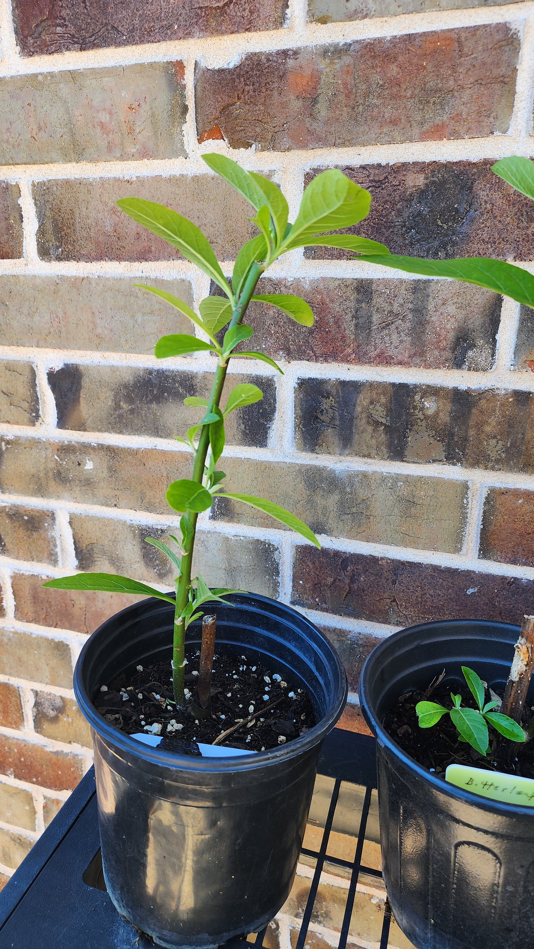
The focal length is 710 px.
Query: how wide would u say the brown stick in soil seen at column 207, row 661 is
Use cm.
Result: 0.8 cm.
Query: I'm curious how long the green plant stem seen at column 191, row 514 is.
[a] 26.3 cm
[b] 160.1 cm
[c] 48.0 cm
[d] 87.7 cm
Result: a
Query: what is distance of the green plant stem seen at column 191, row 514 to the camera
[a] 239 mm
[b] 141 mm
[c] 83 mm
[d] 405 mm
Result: d
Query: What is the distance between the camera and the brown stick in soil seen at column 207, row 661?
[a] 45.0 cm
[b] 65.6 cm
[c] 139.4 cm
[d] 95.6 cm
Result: a
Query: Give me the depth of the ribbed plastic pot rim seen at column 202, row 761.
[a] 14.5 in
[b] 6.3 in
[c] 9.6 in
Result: a
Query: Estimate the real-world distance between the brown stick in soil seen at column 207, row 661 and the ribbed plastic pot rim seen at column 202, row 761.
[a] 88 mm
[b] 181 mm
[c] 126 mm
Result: a
